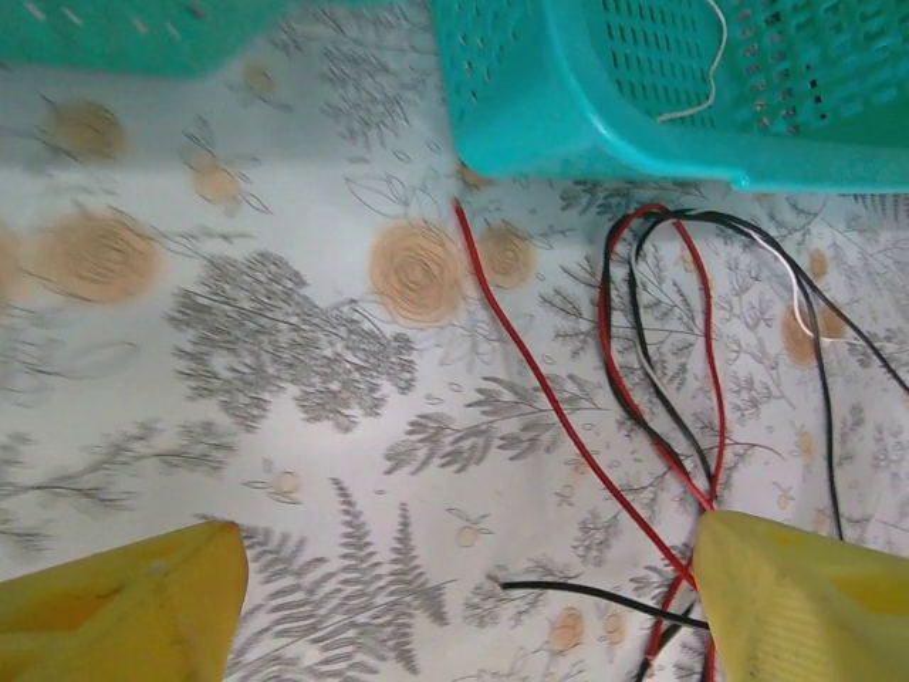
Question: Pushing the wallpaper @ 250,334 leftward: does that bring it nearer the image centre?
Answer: no

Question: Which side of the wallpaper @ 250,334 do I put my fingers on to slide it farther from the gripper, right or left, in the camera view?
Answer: right

